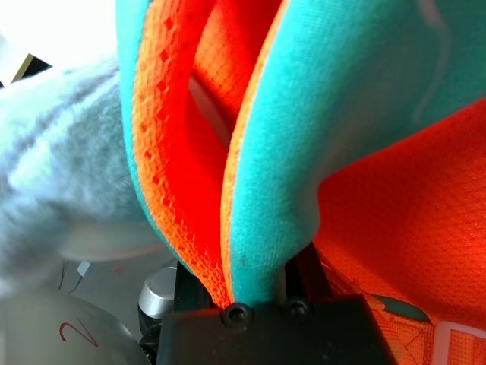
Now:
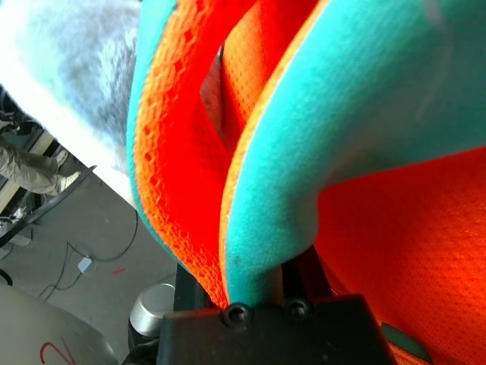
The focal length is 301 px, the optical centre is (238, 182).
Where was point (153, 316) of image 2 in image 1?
[162, 299]
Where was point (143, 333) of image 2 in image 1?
[154, 316]
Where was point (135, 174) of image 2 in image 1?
moved
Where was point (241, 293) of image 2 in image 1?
moved
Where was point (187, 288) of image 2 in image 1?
on the gripper
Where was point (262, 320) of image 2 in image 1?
on the gripper
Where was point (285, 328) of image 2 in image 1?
on the gripper
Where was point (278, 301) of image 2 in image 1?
on the gripper
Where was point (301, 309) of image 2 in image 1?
on the gripper
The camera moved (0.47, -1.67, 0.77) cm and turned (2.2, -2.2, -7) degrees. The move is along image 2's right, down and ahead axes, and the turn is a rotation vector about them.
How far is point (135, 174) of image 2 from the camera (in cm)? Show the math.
Same point in image 1: it moved, so can't triangulate
Depth by eye ~ 7.2 cm
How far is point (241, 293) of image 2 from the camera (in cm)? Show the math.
Same point in image 1: it moved, so can't triangulate
Depth by eye ~ 7.5 cm
